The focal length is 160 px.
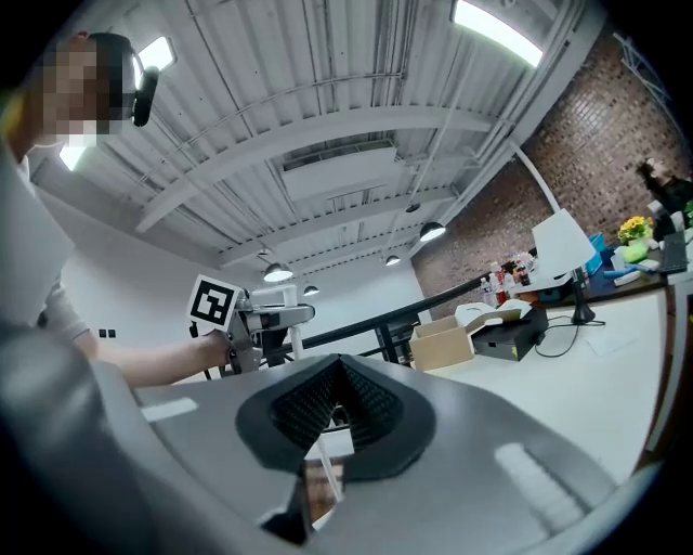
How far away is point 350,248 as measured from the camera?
509.5cm

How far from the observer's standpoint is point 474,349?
50.0cm

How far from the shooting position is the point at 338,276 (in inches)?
237.74

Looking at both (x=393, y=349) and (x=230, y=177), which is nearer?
(x=393, y=349)

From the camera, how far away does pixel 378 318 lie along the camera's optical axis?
118.2 centimetres

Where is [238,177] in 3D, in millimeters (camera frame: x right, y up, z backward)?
(-1349, 1234, -1750)

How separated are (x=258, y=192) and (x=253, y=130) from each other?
964 mm

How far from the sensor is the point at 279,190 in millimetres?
2233

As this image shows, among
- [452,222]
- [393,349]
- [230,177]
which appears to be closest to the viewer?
[393,349]

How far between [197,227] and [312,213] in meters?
2.104

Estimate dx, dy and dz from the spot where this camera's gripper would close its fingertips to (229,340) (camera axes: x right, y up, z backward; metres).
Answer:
(-0.160, -0.050, -0.096)

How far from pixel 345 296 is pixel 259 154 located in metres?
5.054

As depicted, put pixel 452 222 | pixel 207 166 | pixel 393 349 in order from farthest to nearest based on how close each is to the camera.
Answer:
pixel 452 222, pixel 207 166, pixel 393 349

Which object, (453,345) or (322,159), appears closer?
(453,345)

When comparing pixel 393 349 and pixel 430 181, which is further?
pixel 430 181

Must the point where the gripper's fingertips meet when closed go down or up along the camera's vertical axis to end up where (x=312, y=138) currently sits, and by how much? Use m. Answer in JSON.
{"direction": "up", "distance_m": 1.378}

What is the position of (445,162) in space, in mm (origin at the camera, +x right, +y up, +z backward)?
(1719, 1811, -2127)

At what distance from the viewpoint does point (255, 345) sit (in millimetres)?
228

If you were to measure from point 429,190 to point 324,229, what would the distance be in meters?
2.578

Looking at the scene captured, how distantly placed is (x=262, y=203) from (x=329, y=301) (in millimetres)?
4163

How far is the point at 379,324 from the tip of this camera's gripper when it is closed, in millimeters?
1147

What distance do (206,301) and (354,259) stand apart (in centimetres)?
607.5

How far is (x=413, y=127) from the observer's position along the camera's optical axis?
1418 millimetres

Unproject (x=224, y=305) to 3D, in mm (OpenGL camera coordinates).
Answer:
(-161, -47, -194)

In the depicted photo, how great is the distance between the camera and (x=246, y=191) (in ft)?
6.621

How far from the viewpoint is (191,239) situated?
7.780 feet

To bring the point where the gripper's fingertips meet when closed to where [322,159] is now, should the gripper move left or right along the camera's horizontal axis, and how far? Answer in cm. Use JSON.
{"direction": "left", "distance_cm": 22.0}
